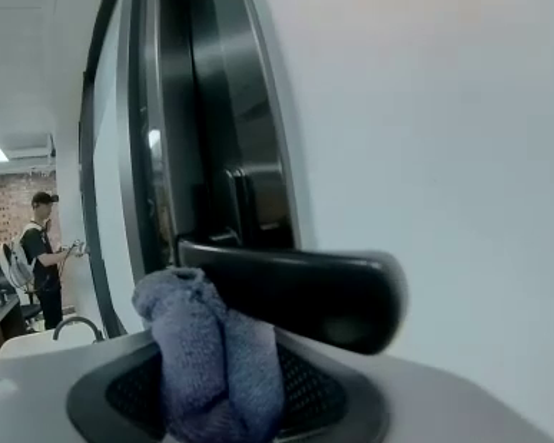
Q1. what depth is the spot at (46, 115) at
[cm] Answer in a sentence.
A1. The camera is separated from the spot at (46, 115) by 155.0 cm.

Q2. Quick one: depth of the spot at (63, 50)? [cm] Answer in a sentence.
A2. The distance between the lens and the spot at (63, 50) is 93.5 cm.

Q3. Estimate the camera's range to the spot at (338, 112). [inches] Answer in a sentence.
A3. The z-distance from the camera to the spot at (338, 112) is 4.6 in.

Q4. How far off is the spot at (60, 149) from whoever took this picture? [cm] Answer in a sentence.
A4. In this image, the depth of the spot at (60, 149) is roughly 176.3 cm.

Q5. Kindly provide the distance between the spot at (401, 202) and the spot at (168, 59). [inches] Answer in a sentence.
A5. The segment joining the spot at (401, 202) and the spot at (168, 59) has a length of 8.2 in.

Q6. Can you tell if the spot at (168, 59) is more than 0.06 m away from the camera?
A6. Yes

